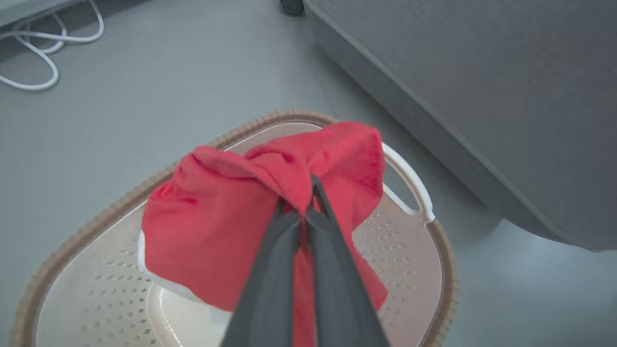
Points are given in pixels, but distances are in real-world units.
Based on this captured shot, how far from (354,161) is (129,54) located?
49.0 cm

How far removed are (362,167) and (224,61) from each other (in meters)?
0.414

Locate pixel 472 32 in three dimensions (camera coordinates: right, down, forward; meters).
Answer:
(0.157, -0.129, 0.220)

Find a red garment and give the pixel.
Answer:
(226, 217)

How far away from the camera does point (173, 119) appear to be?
37.9cm

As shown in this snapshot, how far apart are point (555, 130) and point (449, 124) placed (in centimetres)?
10.0

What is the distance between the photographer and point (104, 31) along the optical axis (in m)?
0.420

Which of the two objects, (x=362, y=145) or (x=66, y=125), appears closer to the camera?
(x=362, y=145)

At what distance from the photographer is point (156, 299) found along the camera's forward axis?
26.9 cm

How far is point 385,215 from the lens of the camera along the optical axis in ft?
0.802

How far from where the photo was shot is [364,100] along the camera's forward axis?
0.459 metres

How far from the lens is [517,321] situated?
0.337m

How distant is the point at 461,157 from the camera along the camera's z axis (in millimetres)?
318

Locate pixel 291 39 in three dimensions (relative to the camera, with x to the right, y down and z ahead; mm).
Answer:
(-36, -265, 492)

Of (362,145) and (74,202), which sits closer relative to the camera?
(362,145)

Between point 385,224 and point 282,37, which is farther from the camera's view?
point 282,37

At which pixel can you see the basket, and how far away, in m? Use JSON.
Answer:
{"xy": [289, 115], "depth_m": 0.227}

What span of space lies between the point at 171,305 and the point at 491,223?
492 mm

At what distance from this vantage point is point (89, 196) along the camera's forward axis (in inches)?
12.34
